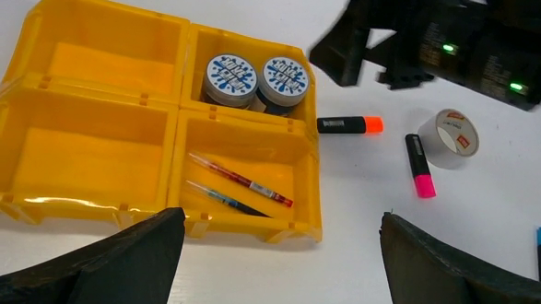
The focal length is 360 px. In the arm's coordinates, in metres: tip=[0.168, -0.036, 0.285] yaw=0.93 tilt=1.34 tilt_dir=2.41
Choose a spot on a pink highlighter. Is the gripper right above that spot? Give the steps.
Pink highlighter: at (418, 163)
Where the gripper would land: (196, 295)
Error right in the image ≈ 0.300 m
Error up in the image ≈ 0.205 m
Image right, in the arm's axes = (cos(yaw), sin(yaw)) = (cos(0.93), sin(0.93)) = (0.598, 0.802)
Image up, in the arm's axes = (-sin(yaw), cos(yaw)) = (-0.802, 0.598)
Move = error right · image right + error up · image up = 0.300 · (0.598, 0.802) + 0.205 · (-0.802, 0.598) = (0.015, 0.363) m
New position = tip + move = (0.168, -0.036) + (0.015, 0.363) = (0.183, 0.327) m
Distance to move = √(0.015² + 0.363²) = 0.363 m
Lined up (within 0.02 m)? 0.363 ≥ 0.02, so no
